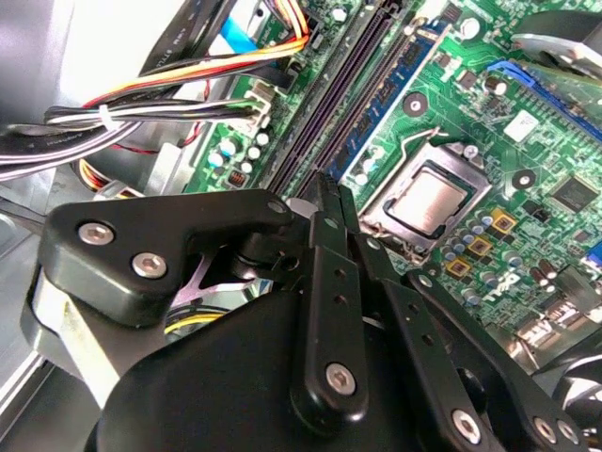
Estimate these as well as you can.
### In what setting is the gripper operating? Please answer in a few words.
Inside an open computer case

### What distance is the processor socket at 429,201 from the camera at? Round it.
20cm.

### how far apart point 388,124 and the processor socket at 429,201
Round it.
5cm.

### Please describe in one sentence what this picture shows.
A black mechanical gripper reaches toward a green circuit board with a memory module, a metal-topped processor and bundles of coloured cables nearby.

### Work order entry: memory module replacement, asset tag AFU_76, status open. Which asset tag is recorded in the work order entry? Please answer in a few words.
AFU_76

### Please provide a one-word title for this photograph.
Hardware

